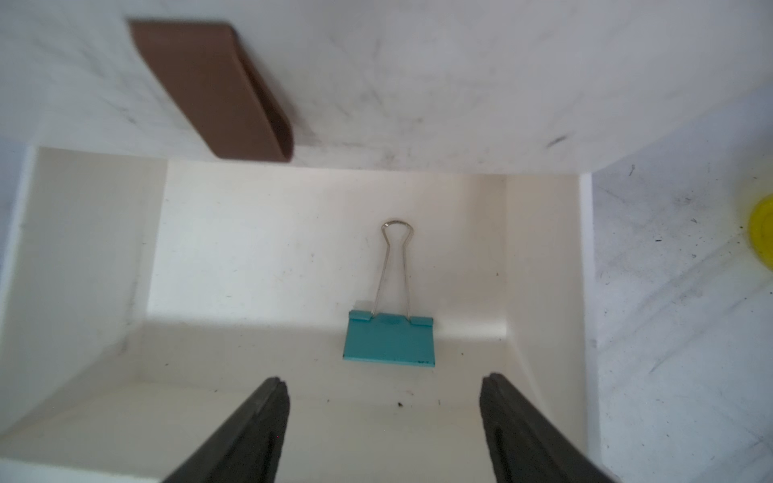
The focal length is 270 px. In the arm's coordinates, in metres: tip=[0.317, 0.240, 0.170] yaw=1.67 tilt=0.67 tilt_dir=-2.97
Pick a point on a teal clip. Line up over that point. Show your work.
Teal clip: pixel (389, 340)
Spot straight below the gripper: (388, 355)
Offset right in the image ≈ 0.000 m
Offset up in the image ≈ 0.007 m
Image right, in the arm's axes = (cos(yaw), sin(yaw)) = (cos(1.67), sin(1.67)) = (-0.099, 0.995)
Image up, in the arm's axes = (-sin(yaw), cos(yaw)) = (-0.995, -0.099)
Move = offset right × image right + offset up × image up = 0.000 × (-0.099, 0.995) + 0.007 × (-0.995, -0.099) = (-0.007, -0.001) m
Goal = tip + move = (0.317, 0.240) + (-0.007, -0.001) = (0.310, 0.239) m
Length of the move = √((-0.007)² + (-0.001)²) = 0.007 m
Lined up already (within 0.02 m)? 0.007 < 0.02, so yes
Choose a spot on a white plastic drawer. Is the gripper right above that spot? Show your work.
White plastic drawer: pixel (105, 250)
Spot straight below the gripper: (388, 355)
Offset right in the image ≈ -0.153 m
Offset up in the image ≈ 0.051 m
Image right, in the arm's axes = (cos(yaw), sin(yaw)) = (cos(1.67), sin(1.67)) = (-0.099, 0.995)
Image up, in the arm's axes = (-sin(yaw), cos(yaw)) = (-0.995, -0.099)
Move = offset right × image right + offset up × image up = -0.153 × (-0.099, 0.995) + 0.051 × (-0.995, -0.099) = (-0.036, -0.157) m
Goal = tip + move = (0.317, 0.240) + (-0.036, -0.157) = (0.281, 0.083) m
Length of the move = √((-0.036)² + (-0.157)²) = 0.161 m
Lined up (within 0.02 m)? 0.161 ≥ 0.02, so no
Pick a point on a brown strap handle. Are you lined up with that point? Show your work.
Brown strap handle: pixel (213, 91)
Spot straight below the gripper: (388, 355)
Offset right in the image ≈ -0.036 m
Offset up in the image ≈ 0.072 m
Image right, in the arm's axes = (cos(yaw), sin(yaw)) = (cos(1.67), sin(1.67)) = (-0.099, 0.995)
Image up, in the arm's axes = (-sin(yaw), cos(yaw)) = (-0.995, -0.099)
Move = offset right × image right + offset up × image up = -0.036 × (-0.099, 0.995) + 0.072 × (-0.995, -0.099) = (-0.068, -0.043) m
Goal = tip + move = (0.317, 0.240) + (-0.068, -0.043) = (0.249, 0.197) m
Length of the move = √((-0.068)² + (-0.043)²) = 0.080 m
Lined up (within 0.02 m)? 0.080 ≥ 0.02, so no
